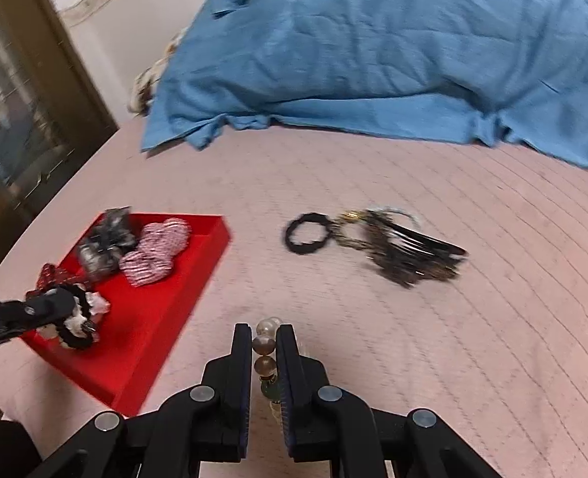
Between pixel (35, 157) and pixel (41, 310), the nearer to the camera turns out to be pixel (41, 310).
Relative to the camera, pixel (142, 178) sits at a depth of 21.2 inches.
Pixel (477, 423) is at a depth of 6.6 inches.
